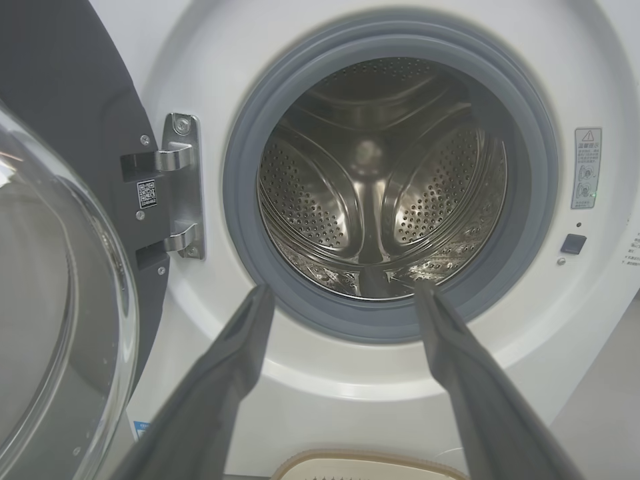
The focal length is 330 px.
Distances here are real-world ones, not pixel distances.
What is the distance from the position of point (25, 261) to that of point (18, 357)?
6.1cm

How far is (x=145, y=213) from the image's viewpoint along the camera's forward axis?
0.268 metres

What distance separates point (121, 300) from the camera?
17.3 cm

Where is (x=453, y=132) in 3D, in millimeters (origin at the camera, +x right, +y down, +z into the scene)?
(253, -204, 608)

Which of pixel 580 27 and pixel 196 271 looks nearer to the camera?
pixel 580 27

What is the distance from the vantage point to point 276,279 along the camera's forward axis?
0.361m

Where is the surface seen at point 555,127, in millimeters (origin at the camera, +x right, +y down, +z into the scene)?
(217, -105, 284)

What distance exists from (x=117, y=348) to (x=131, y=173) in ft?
0.435

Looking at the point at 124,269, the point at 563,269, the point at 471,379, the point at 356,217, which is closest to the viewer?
the point at 471,379

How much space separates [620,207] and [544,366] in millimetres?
208

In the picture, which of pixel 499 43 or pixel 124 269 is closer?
pixel 124 269

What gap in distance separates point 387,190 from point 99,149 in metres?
0.520

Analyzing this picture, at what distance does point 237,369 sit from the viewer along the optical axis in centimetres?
7.8

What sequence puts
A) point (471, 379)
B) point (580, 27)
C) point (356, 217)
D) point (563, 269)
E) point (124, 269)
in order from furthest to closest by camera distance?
point (356, 217) → point (563, 269) → point (580, 27) → point (124, 269) → point (471, 379)

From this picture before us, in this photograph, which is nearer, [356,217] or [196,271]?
[196,271]

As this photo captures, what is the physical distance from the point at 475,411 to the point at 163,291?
0.297 m

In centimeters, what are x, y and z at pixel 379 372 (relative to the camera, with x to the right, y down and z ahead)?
(7.6, 17.1, 40.8)

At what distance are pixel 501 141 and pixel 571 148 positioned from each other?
6.3 cm

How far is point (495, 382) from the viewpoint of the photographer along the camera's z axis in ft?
0.204

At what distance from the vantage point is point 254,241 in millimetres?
342

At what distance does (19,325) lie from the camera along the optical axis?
7.77 inches

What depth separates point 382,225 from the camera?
2.261ft

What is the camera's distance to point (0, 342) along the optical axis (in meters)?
0.190
